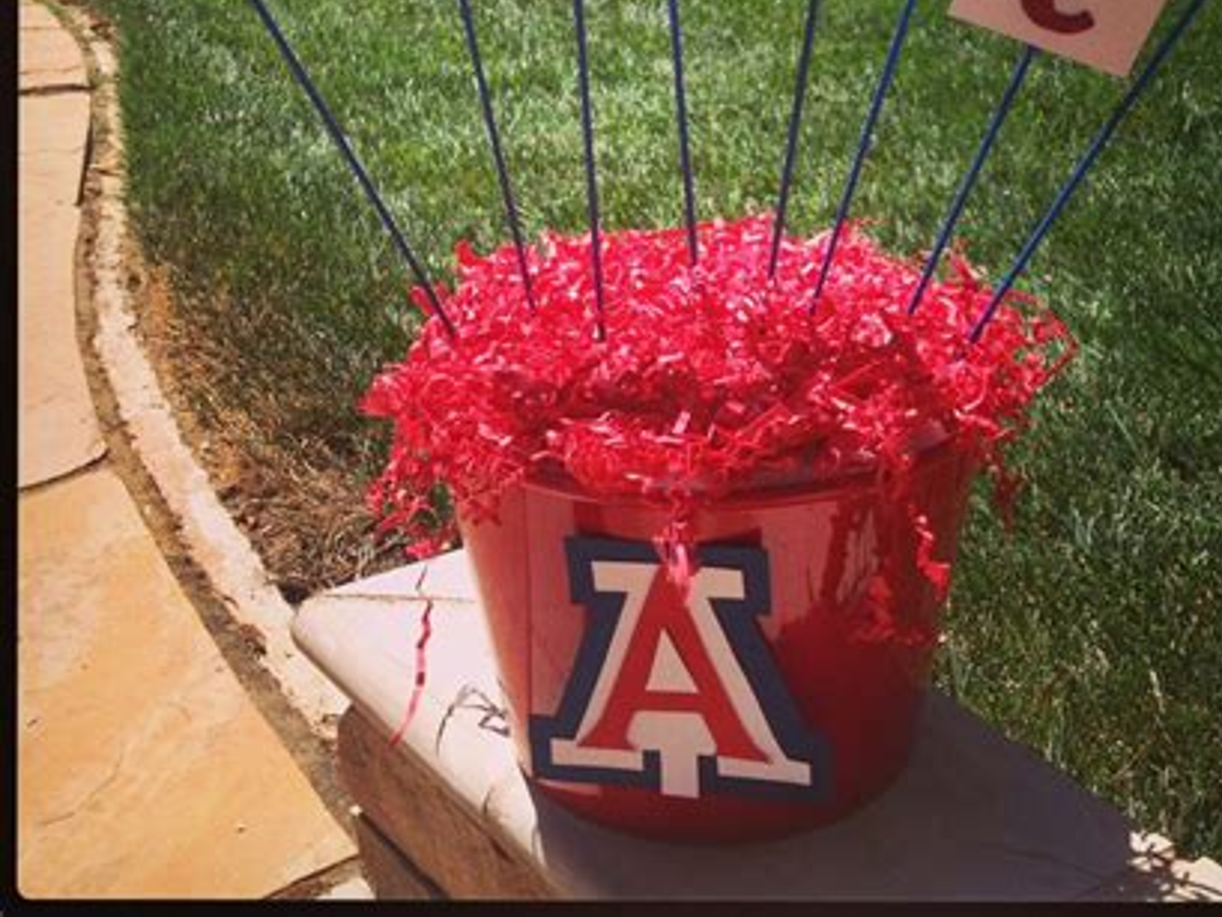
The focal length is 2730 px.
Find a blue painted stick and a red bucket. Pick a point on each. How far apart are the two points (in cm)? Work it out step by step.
Blue painted stick: at (897, 40), depth ≈ 122.1 cm
Red bucket: at (718, 652), depth ≈ 119.6 cm
Offset in the image plane ≈ 28.1 cm
Depth offset = 122.1 − 119.6 = 2.5 cm
Straight-line distance = √(offset in the image plane² + depth offset²) = √(28.1² + 2.5²) = 28.2 cm
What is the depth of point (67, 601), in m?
1.758
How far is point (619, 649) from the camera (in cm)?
120.6
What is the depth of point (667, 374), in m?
1.215
